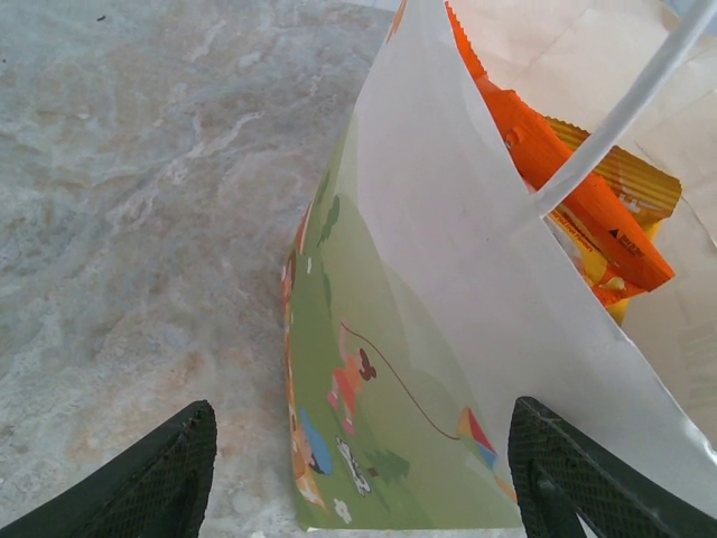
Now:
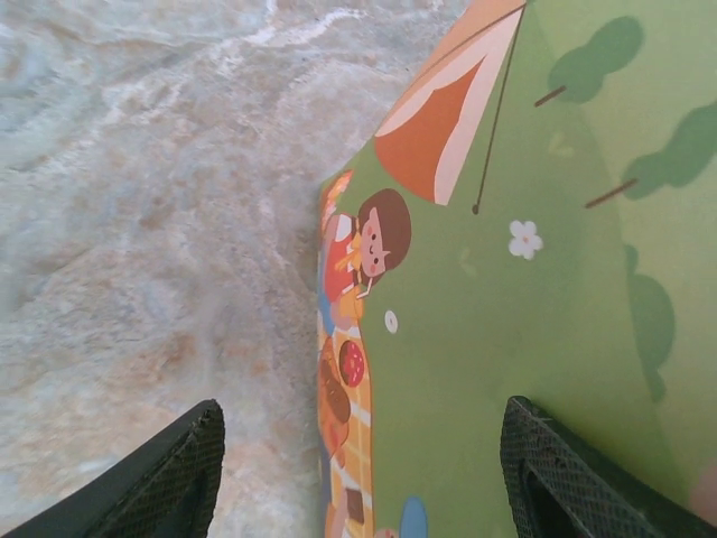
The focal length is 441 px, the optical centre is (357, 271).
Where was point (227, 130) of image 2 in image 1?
[189, 219]
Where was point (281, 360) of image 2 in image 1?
[258, 355]
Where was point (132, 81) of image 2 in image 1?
[122, 203]
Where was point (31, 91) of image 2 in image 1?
[64, 227]
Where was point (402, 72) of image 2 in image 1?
[298, 147]
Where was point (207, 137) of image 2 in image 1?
[177, 227]
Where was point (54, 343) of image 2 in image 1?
[118, 374]
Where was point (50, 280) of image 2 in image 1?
[106, 338]
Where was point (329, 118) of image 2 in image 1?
[254, 193]
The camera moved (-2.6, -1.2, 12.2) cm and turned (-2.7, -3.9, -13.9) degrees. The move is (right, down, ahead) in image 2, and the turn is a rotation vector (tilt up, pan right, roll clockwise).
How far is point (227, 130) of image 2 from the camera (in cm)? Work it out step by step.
Match in image 1: (189, 219)
Lens distortion: small
Without the rotation = (189, 219) rotated by (2.7, 3.9, 13.9) degrees = (240, 165)
Shift in y = 165 - 130 = 35 px
Pixels from centre = 165 - 271 = -106 px
Depth = (focal length * move down - pixels from centre * move ahead) / shift = (441 * (-1.2) - (-106) * 12.2) / 35 = (-529.2 - (-1293.2)) / 35 = 764 / 35 = 21.8 cm
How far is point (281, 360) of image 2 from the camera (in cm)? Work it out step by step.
Match in image 1: (258, 355)
Lens distortion: small
Without the rotation = (258, 355) rotated by (2.7, 3.9, 13.9) degrees = (275, 311)
Shift in y = 311 - 360 = -49 px
Pixels from centre = 311 - 271 = 40 px
Depth = (focal length * move down - pixels from centre * move ahead) / shift = (441 * (-1.2) - 40 * 12.2) / (-49) = (-529.2 - 488) / (-49) = -1017.2 / (-49) = 20.8 cm
